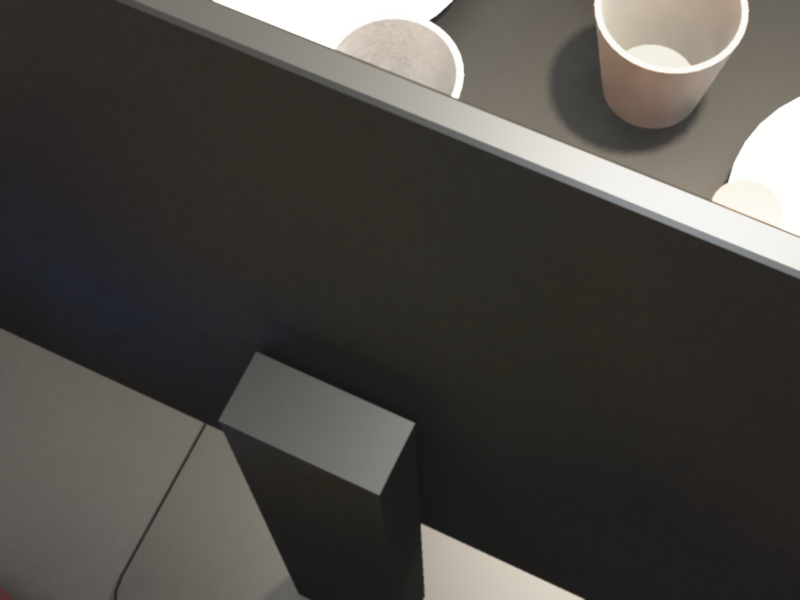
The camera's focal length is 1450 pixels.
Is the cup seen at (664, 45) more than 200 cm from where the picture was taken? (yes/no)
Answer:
No
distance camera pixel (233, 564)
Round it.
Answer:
70 cm
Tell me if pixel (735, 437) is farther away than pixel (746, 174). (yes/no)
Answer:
No
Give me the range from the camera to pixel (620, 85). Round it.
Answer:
76 cm
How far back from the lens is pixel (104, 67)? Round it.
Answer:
32 cm
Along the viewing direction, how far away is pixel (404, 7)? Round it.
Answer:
82 cm
